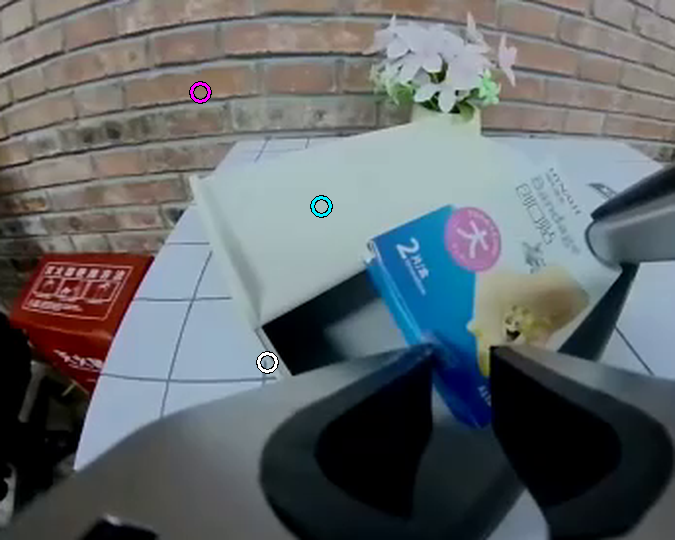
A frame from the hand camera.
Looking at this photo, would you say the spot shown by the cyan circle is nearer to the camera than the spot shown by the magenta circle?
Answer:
yes
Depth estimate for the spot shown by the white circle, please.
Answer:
20.9 centimetres
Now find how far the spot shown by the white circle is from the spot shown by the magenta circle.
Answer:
42.7 centimetres
